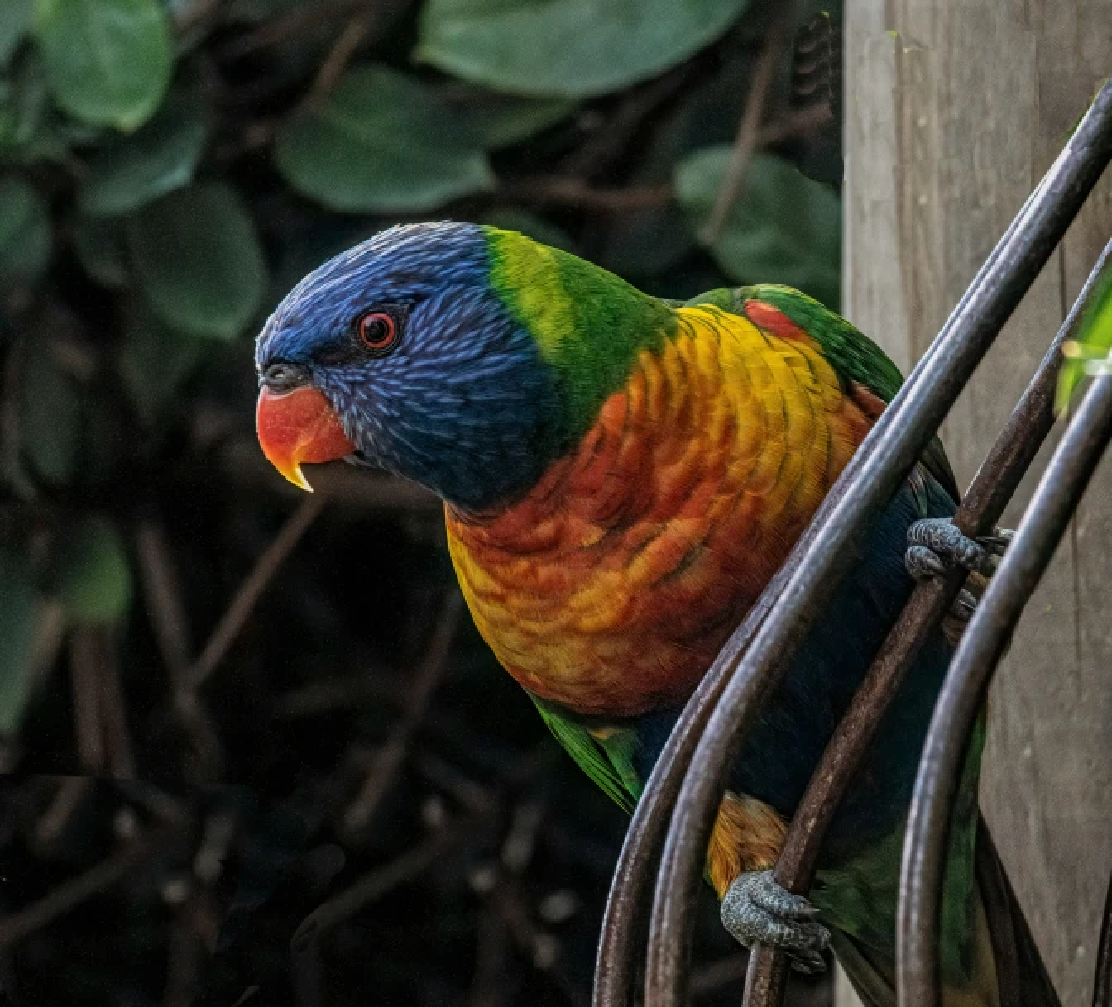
**Could you check if the dark green leaf seen at (x=379, y=147) is closer to the camera than 22 cm? (yes/no)**
No

**Could you check if the rainbow lorikeet is closer to the camera than 70 cm? (yes/no)**
Yes

**Could you check if the point at (x=409, y=695) is closer to the camera than 30 cm? (yes/no)**
No

